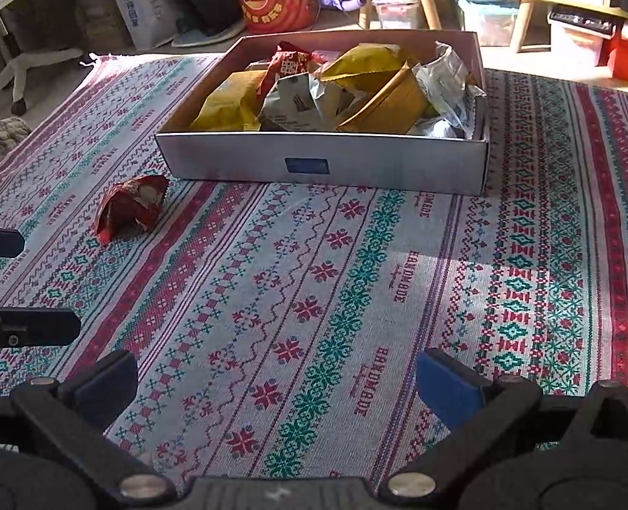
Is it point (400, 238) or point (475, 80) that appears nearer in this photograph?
point (400, 238)

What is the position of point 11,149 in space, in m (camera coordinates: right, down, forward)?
(-0.414, -0.147, 0.516)

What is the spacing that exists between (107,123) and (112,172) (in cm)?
10.9

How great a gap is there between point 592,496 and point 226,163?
0.331 m

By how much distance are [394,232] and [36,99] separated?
5.513ft

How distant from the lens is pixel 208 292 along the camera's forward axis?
0.919 ft

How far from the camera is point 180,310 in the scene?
278 mm

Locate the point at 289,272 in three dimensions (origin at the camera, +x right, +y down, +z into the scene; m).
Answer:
(-0.015, 0.011, 0.283)

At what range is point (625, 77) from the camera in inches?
37.06

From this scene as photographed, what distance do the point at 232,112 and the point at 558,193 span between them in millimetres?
262

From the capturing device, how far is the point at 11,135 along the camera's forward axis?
52.3 cm

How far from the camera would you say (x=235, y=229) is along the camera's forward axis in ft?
1.061

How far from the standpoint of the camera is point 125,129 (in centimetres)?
44.7

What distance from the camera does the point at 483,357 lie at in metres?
0.226

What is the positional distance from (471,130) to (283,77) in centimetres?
17.0

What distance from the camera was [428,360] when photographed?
4.82 inches

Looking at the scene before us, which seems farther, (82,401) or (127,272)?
(127,272)

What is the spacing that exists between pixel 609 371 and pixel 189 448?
0.227 meters

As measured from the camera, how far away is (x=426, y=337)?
0.239 metres

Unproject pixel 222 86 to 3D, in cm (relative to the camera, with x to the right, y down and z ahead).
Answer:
(-7.9, -14.9, 37.8)

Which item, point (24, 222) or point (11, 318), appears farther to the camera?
point (24, 222)

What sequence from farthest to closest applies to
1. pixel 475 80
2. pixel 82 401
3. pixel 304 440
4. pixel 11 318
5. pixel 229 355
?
pixel 475 80 → pixel 229 355 → pixel 304 440 → pixel 11 318 → pixel 82 401

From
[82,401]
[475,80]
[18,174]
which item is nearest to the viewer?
[82,401]
